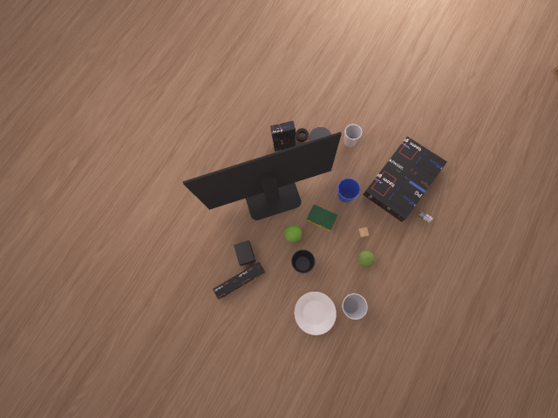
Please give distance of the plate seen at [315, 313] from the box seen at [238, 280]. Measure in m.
Around 0.32 m, point to point.
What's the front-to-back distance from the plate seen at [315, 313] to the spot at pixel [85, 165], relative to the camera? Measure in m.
The spot at pixel [85, 165] is 0.21 m farther back.
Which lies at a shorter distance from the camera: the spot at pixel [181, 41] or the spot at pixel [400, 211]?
the spot at pixel [400, 211]
